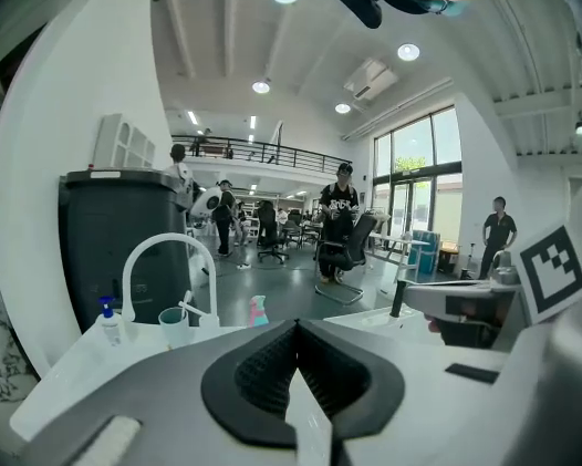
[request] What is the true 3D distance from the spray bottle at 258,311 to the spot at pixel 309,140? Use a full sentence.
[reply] The spray bottle at 258,311 and the spot at pixel 309,140 are 22.1 ft apart.
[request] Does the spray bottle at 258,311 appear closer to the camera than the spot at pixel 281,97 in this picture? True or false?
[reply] True.
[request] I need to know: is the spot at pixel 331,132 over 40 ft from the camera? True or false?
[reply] False.
